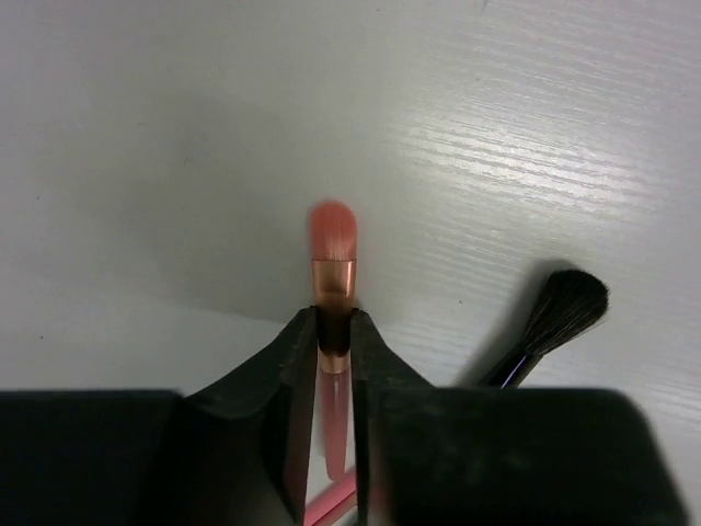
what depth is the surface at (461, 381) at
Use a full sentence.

From the look of it, the surface at (461, 381) is 6.3in from the camera.

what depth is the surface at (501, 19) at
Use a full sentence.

From the look of it, the surface at (501, 19) is 4.6in from the camera.

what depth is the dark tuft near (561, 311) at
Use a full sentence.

From the look of it, the dark tuft near (561, 311) is 5.4in from the camera.

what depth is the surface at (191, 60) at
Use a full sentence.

From the look of it, the surface at (191, 60) is 4.8in from the camera.

